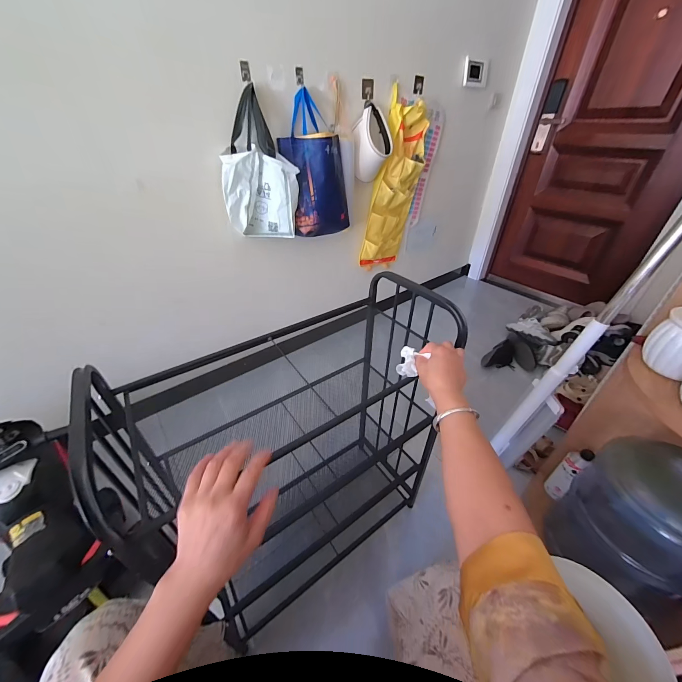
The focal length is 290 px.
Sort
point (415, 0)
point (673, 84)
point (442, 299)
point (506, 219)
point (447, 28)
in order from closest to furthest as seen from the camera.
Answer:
point (442, 299) < point (415, 0) < point (447, 28) < point (673, 84) < point (506, 219)

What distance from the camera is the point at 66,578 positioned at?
0.612 m

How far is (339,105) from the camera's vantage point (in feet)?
3.780

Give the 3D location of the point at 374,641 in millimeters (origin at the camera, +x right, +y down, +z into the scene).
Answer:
(92, 828, 800)

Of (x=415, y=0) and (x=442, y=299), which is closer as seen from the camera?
(x=442, y=299)

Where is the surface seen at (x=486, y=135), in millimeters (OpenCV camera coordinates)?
(941, -1327, 1880)

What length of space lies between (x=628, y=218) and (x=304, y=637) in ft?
8.337

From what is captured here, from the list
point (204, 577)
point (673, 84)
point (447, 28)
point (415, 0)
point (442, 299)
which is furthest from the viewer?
point (673, 84)

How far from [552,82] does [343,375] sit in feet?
7.393

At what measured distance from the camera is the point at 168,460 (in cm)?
61.4

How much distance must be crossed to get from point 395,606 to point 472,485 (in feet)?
1.361

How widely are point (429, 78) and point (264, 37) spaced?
859 millimetres

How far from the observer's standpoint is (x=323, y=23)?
102.7cm

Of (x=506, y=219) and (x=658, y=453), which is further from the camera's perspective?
(x=506, y=219)

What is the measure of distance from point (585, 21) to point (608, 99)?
0.439 metres

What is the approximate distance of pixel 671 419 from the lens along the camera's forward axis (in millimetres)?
495

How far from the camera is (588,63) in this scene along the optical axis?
5.553ft

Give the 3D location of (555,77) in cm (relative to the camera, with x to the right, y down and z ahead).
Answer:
(133.1, -164.1, 180.6)

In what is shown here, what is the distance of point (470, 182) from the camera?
6.439ft

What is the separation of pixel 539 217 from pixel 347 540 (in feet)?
7.931

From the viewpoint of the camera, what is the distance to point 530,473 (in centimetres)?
108.1

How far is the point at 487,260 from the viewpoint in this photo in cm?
245.3
